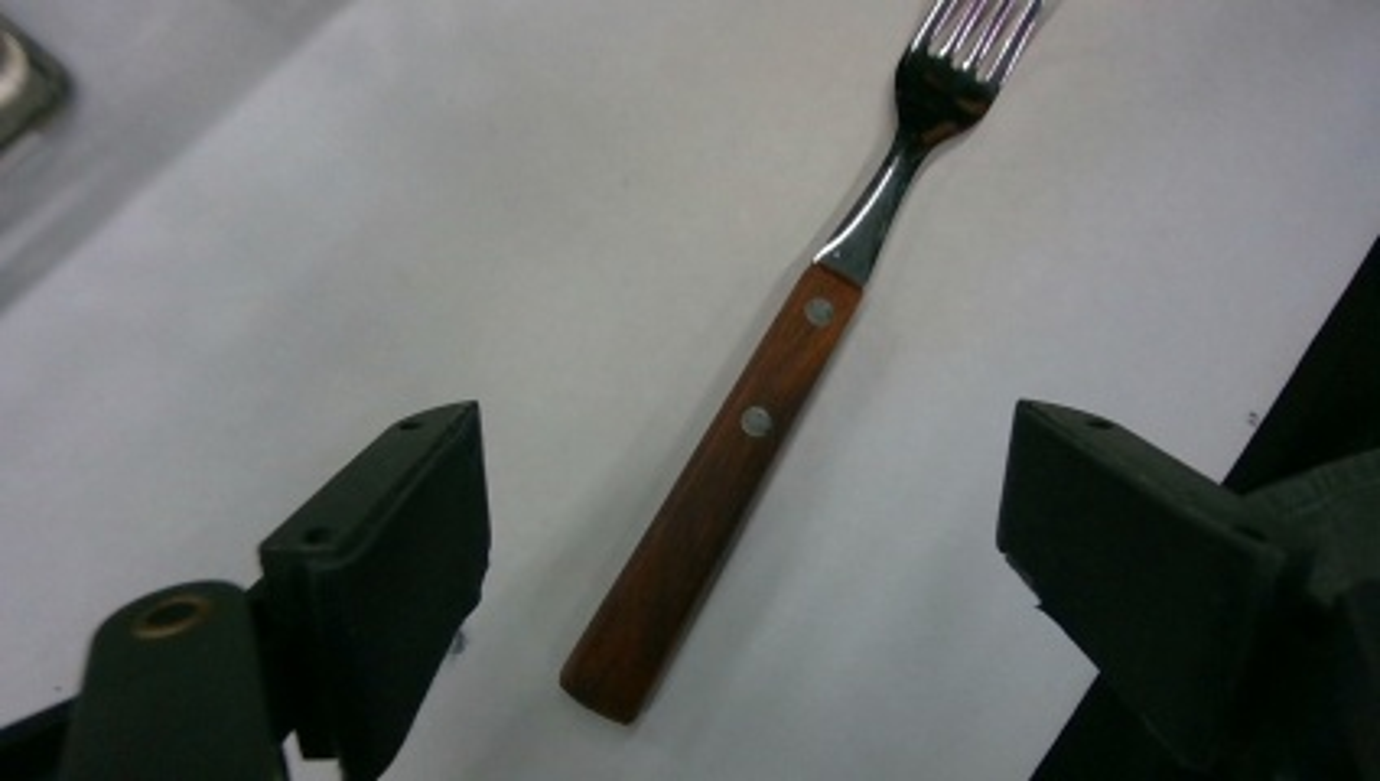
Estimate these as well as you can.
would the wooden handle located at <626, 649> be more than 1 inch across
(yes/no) No.
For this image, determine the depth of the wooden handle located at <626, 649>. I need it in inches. 5.2
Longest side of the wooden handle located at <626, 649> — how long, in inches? 3.9
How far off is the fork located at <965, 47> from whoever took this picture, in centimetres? 17.2
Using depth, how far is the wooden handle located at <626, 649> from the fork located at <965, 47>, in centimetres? 16.0
